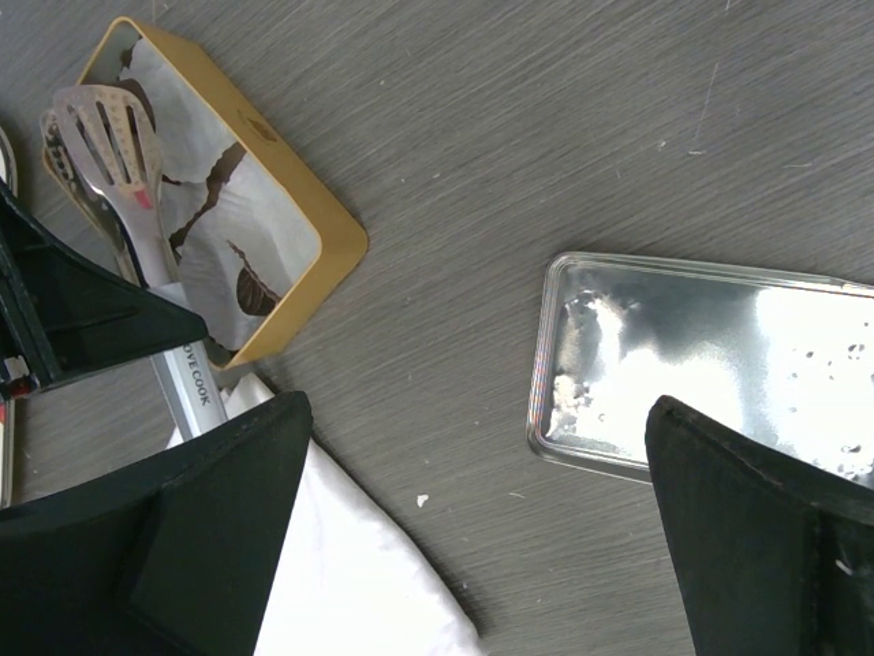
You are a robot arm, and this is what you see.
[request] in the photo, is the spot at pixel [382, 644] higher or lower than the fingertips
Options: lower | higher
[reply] lower
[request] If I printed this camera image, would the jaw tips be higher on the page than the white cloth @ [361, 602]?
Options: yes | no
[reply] yes
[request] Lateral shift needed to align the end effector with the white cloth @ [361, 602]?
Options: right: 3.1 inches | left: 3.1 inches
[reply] left: 3.1 inches
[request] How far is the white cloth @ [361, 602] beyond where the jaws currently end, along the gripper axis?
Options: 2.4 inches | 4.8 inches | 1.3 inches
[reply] 1.3 inches
